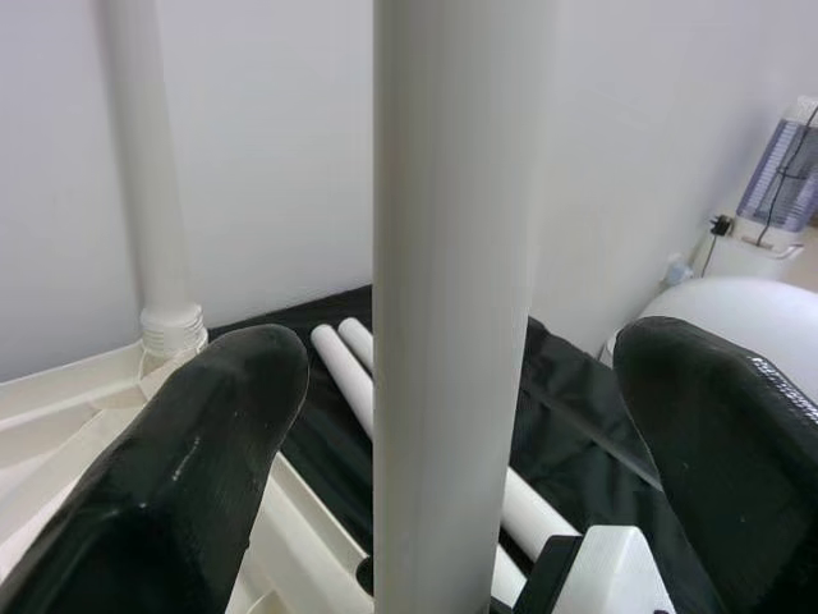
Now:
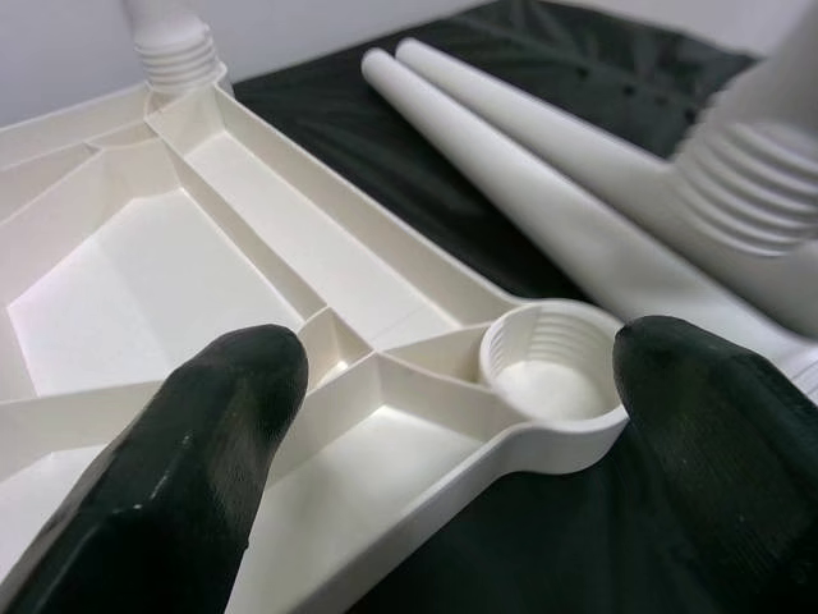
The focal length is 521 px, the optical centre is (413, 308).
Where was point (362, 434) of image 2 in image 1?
out of view
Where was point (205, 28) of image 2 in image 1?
[198, 310]
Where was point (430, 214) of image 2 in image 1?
[357, 484]
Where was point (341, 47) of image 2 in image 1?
[296, 306]
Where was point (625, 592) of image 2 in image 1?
out of view
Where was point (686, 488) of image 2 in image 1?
on the gripper
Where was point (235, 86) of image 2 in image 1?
[209, 339]
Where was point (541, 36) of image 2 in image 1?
hidden
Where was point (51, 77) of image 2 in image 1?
[68, 339]
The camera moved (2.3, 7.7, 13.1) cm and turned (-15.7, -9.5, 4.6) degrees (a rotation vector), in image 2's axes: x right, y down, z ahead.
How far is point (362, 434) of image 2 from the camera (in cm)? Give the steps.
Match in image 1: out of view, so can't triangulate
Estimated depth: about 19.8 cm
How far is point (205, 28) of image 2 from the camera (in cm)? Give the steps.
Match in image 1: (198, 310)
Lens distortion: small
Without the rotation = (198, 310) rotated by (15.7, 9.5, -4.6) degrees = (284, 181)
Shift in y = 181 - 28 = 153 px
Pixels from centre = 181 - 308 = -127 px
Depth = (focal length * move down - pixels from centre * move ahead) / shift = (521 * 7.7 - (-127) * 13.1) / 153 = (4011.7 - (-1663.7)) / 153 = 5675.4 / 153 = 37.1 cm
